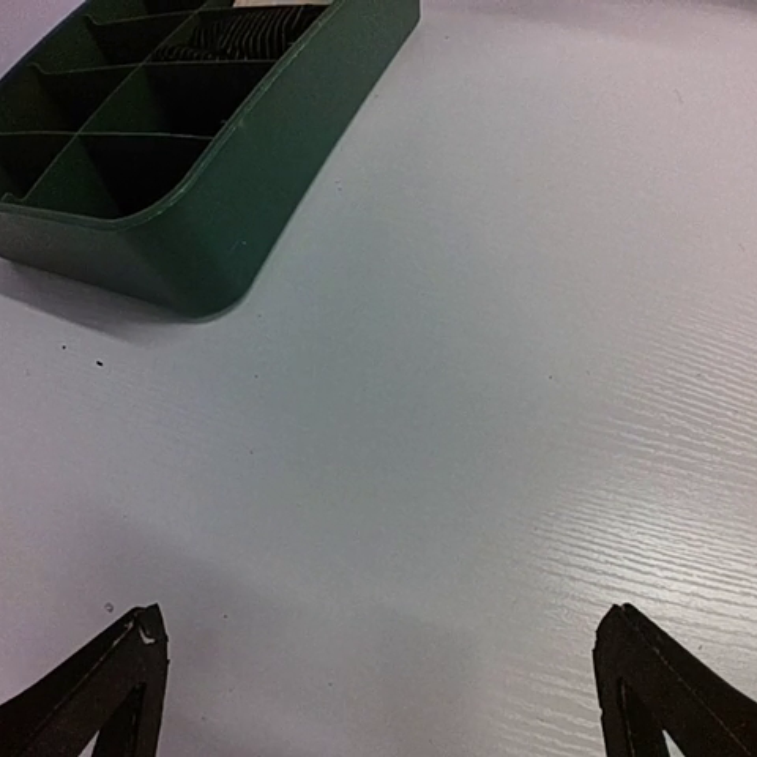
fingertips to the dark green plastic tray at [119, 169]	26.4 cm
